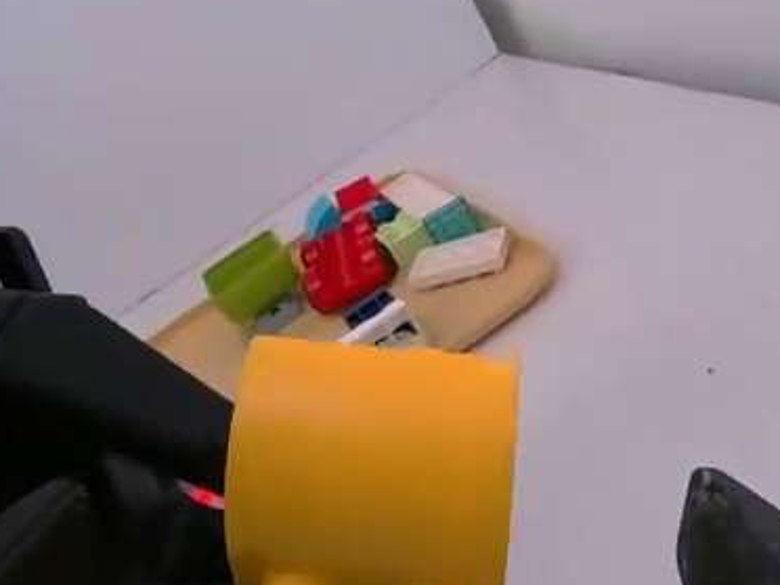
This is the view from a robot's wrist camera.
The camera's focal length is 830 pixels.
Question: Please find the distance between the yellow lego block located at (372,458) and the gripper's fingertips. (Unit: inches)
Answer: Estimated at 0.4 in.

